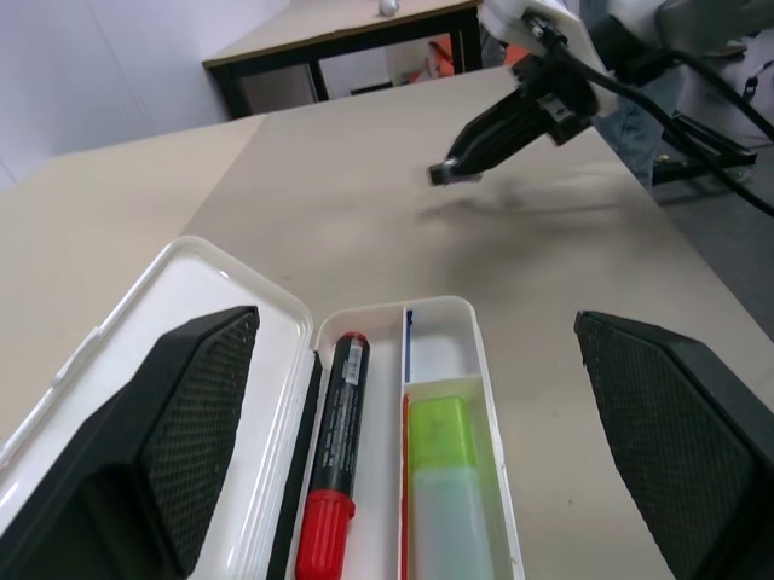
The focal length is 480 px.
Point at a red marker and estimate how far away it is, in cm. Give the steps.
Location: (328, 483)
Opposite edges: (315, 454), (356, 461)
Size in pixels = sqrt((356 - 315)**2 + (461 - 454)**2) = 42 px
Real size ~ 1.7 cm
Depth = focal length * real size / size in pixels = 480 * 1.7 / 42 = 19.4 cm
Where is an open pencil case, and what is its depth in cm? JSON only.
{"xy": [400, 318], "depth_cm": 27.6}
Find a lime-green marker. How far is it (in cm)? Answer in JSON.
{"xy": [446, 483], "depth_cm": 18.8}
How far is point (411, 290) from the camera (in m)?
0.30
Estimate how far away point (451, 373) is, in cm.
24.1
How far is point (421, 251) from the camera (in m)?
0.34
